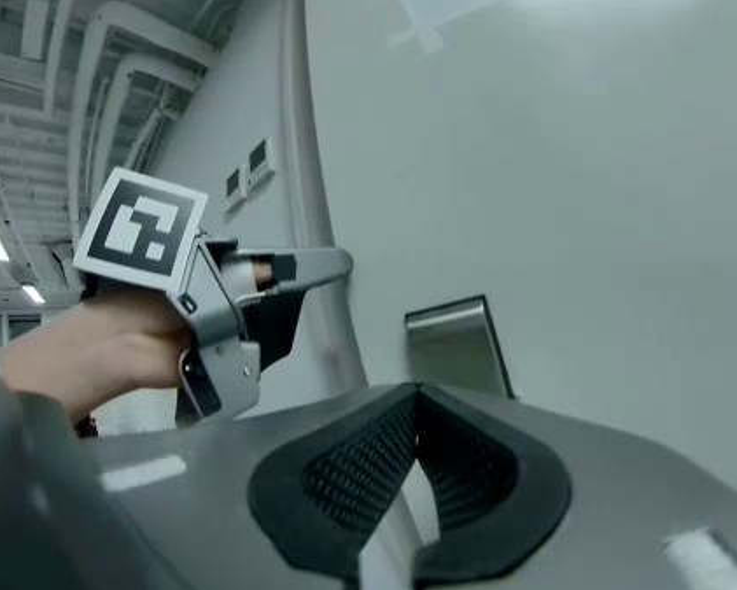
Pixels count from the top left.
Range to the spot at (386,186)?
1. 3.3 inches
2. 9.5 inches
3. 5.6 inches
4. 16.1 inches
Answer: 2
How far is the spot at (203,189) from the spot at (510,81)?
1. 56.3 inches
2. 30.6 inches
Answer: 2
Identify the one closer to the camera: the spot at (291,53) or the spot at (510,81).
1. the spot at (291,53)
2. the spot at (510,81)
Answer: 2
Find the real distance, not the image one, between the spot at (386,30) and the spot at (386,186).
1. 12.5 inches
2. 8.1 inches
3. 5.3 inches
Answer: 2
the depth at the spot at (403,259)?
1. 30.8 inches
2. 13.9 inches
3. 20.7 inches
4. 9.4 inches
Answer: 4
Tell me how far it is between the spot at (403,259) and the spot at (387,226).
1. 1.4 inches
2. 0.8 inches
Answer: 1
